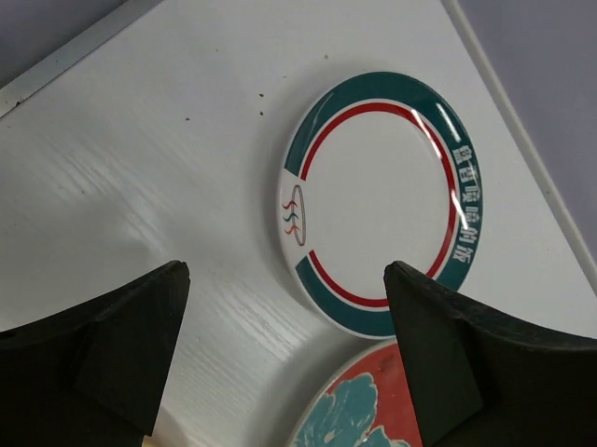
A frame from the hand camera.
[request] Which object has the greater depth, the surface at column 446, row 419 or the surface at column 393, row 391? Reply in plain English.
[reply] The surface at column 393, row 391, I'd say.
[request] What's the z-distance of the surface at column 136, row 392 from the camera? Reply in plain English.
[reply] 10.5 cm.
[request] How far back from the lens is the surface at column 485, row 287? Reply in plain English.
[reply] I'd estimate 36.0 cm.
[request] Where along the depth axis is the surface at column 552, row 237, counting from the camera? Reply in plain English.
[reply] It's about 41.9 cm away.
